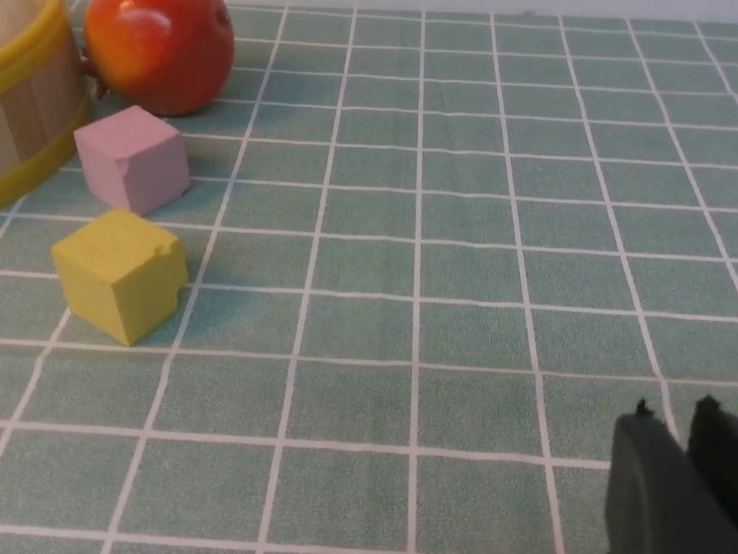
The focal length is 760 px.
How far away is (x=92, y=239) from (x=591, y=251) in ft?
0.708

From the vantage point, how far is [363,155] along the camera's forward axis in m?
0.405

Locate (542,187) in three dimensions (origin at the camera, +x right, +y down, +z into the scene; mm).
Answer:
(88, -46, 386)

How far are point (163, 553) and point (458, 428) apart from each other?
107 millimetres

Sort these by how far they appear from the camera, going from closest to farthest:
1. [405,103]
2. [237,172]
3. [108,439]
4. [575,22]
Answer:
[108,439] < [237,172] < [405,103] < [575,22]

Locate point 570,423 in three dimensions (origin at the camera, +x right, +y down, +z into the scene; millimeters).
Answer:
(73, 53, 275)

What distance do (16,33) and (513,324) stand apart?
0.287 m

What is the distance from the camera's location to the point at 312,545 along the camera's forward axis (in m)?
0.239

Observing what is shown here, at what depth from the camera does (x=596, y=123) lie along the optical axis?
432mm

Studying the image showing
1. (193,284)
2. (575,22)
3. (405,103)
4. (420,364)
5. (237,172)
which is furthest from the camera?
(575,22)

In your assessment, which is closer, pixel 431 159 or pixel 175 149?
pixel 175 149

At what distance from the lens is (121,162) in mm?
336

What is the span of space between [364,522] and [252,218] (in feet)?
0.548

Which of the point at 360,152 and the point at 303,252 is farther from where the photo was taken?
the point at 360,152

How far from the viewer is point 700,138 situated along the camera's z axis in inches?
16.69

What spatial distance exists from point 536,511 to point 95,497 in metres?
0.145

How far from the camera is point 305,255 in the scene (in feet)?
1.124

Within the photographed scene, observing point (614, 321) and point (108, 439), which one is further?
point (614, 321)

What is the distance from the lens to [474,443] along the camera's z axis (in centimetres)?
26.8

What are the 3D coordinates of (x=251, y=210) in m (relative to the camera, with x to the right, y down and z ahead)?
(-0.056, -0.032, 0.366)

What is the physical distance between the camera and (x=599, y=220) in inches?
14.46

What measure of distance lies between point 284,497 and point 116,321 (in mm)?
97

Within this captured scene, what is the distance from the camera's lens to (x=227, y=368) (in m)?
0.291
